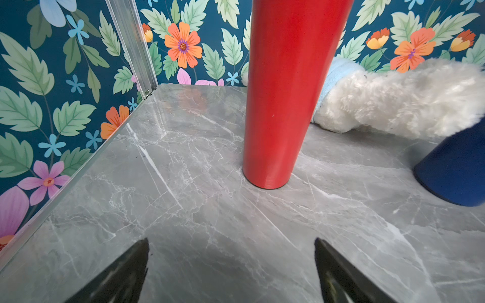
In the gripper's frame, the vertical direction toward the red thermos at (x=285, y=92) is up.
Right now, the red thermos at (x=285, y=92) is 0.105 m from the gripper tips.
